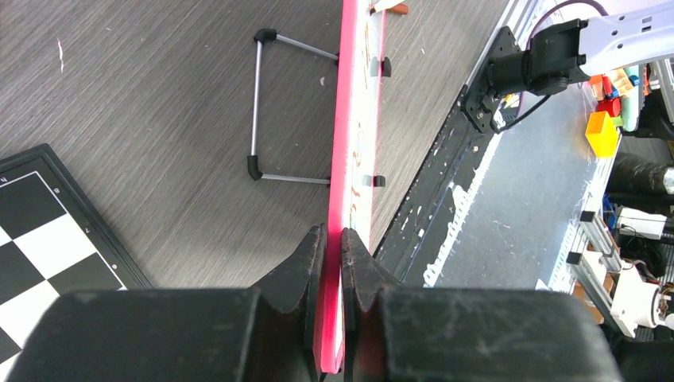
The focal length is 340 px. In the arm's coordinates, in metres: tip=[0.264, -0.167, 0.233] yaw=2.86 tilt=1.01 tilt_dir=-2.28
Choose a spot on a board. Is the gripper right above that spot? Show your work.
Board: pixel (63, 256)
Going straight down, the gripper lands at: (209, 213)
Gap right in the picture ~ -0.111 m
Gap up in the picture ~ -0.029 m
Picture right, in the arm's axes = (cos(yaw), sin(yaw)) = (cos(2.86), sin(2.86)) = (-0.961, 0.278)
Picture up, in the arm's axes = (-sin(yaw), cos(yaw)) = (-0.278, -0.961)
Move = gap right * picture right + gap up * picture up = -0.111 * (-0.961, 0.278) + (-0.029) * (-0.278, -0.961) = (0.115, -0.003) m
Target = tip + move = (0.264, -0.167) + (0.115, -0.003) = (0.379, -0.170) m
Distance to move = sqrt(0.115**2 + (-0.003)**2) = 0.115 m
Lined up (within 0.02 m)? 0.115 >= 0.02, so no
